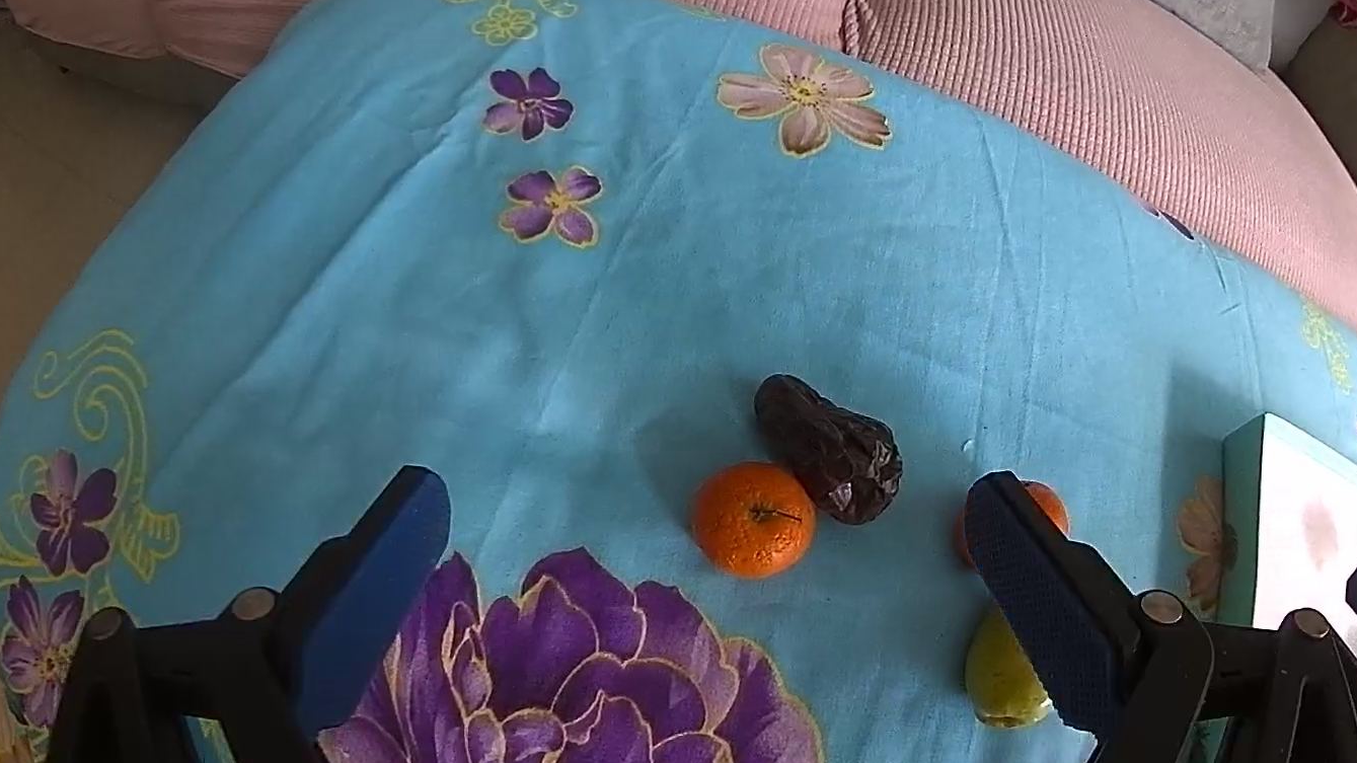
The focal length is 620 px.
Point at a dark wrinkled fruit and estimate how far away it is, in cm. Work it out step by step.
Location: (845, 455)
Edge pixels: (803, 484), (844, 408)
Apparent size = √((844 − 803)² + (484 − 408)²) = 86 px
True size ≈ 2.7 cm
Depth = focal length × true size / apparent size = 620 × 2.7 / 86 = 19.5 cm
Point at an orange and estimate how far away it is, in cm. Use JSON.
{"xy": [750, 515], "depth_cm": 17.1}
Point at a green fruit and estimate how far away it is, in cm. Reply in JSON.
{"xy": [1008, 698], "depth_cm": 14.2}
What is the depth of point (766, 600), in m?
0.177
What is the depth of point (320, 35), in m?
0.279
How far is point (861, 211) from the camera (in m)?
0.270
